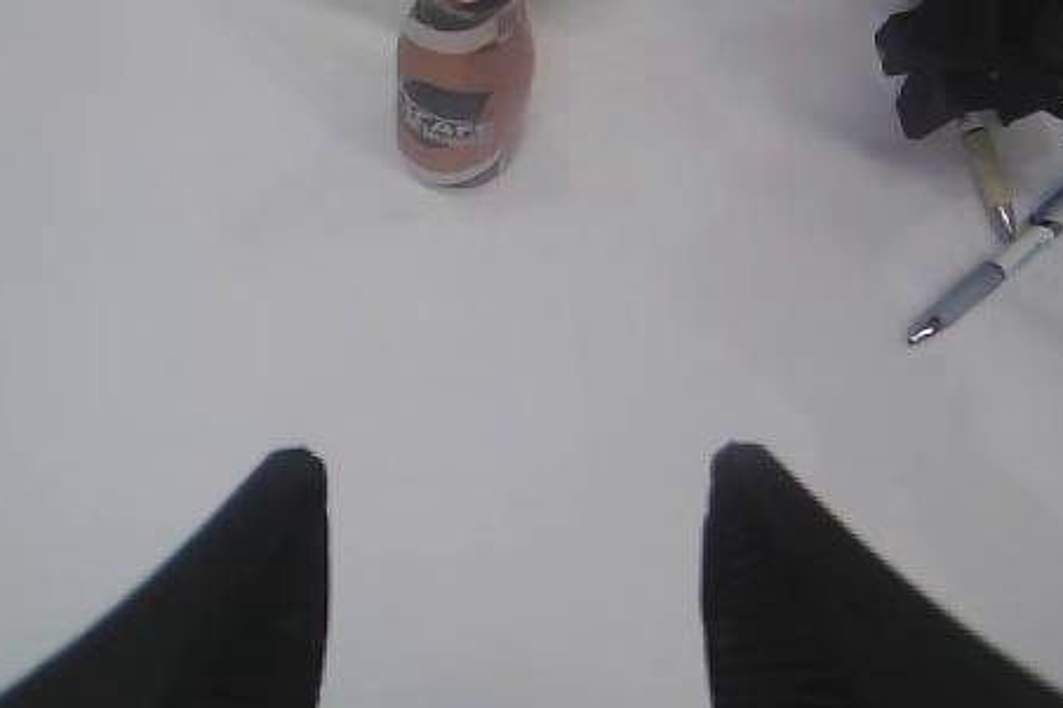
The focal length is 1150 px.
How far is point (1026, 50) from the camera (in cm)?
44.1
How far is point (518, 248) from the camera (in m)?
0.520
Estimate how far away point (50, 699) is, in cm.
7.5
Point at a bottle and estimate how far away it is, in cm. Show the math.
Location: (464, 38)
Opposite edges: (403, 31), (530, 31)
Size in pixels = 530 - 403 = 127 px
Physical size: about 4.9 cm
Depth = focal length * physical size / size in pixels = 1150 * 4.9 / 127 = 44.4 cm
